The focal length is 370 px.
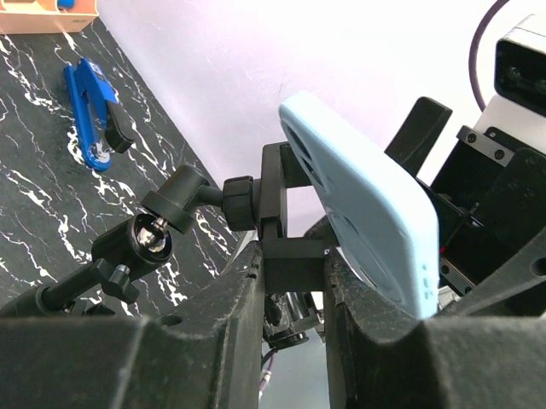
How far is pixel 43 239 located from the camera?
377mm

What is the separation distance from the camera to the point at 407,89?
61.5 cm

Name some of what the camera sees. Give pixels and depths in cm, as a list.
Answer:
- stand (273, 204): 15.5 cm

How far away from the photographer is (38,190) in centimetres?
39.6

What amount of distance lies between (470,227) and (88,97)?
0.48 m

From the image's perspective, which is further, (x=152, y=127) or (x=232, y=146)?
(x=232, y=146)

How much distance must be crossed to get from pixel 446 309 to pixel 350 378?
4.86 inches

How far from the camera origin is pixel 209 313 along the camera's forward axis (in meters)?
0.08

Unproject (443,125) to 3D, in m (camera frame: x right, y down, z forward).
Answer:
(0.106, -0.049, 0.221)

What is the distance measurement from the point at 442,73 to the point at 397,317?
0.63m

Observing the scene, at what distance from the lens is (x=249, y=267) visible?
11.4 cm

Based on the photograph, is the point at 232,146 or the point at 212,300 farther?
the point at 232,146

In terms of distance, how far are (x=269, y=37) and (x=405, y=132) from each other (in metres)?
0.47

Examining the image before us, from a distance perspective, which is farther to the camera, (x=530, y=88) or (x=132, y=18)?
(x=132, y=18)

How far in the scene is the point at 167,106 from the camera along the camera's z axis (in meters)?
0.69

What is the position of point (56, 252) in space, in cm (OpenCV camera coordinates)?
(-21.6, 4.8, 38.3)

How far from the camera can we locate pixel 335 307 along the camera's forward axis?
88 mm

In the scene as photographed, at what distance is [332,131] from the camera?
0.12 meters
